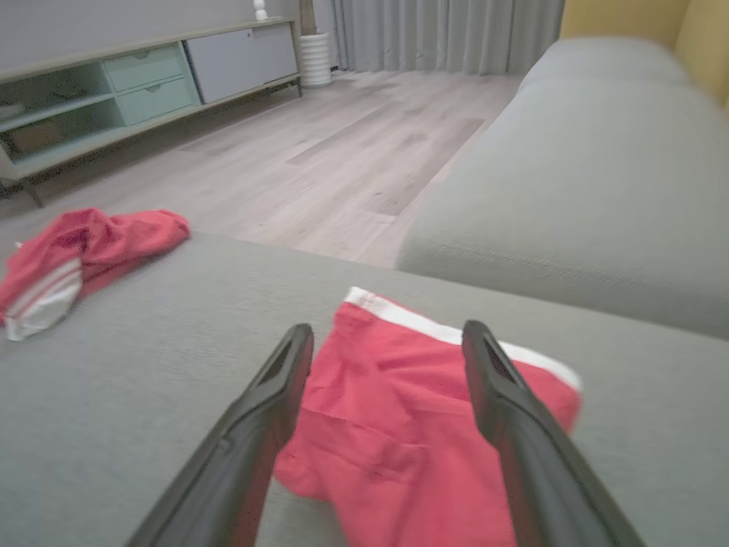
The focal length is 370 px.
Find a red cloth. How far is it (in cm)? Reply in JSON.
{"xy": [109, 241], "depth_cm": 42.5}
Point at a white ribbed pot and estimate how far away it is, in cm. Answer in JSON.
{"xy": [315, 52], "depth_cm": 290.3}
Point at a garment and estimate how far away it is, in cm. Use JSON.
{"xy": [386, 454], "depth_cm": 17.7}
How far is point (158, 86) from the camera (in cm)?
186.7
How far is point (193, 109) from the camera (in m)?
2.072
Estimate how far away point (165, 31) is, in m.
2.096
